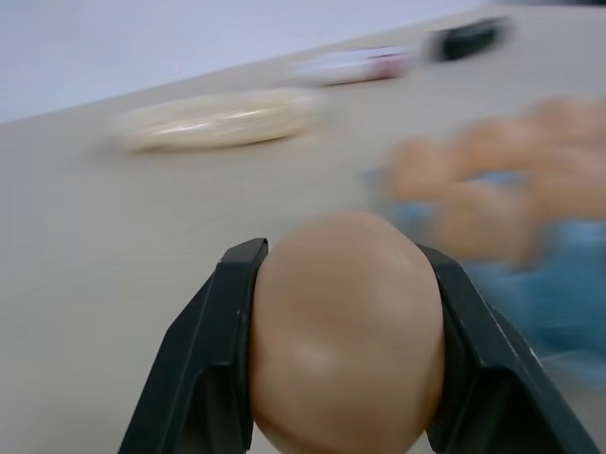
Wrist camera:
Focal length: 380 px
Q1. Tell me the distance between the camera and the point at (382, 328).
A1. That's 6.0 cm.

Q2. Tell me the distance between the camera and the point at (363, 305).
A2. That's 6.2 cm.

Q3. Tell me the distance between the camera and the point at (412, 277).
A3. That's 6.6 cm.

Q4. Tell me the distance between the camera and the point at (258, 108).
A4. That's 35.8 cm.

